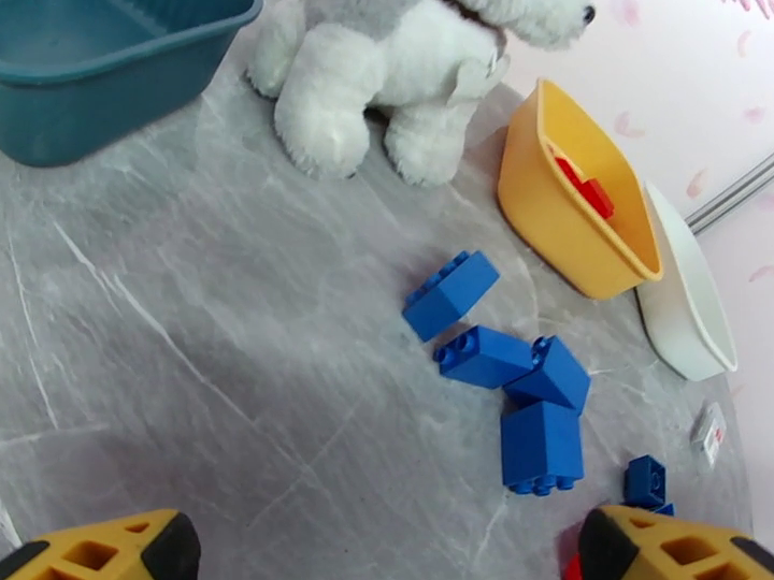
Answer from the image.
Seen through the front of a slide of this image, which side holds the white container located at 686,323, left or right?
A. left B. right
B
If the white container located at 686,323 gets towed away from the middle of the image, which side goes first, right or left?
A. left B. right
B
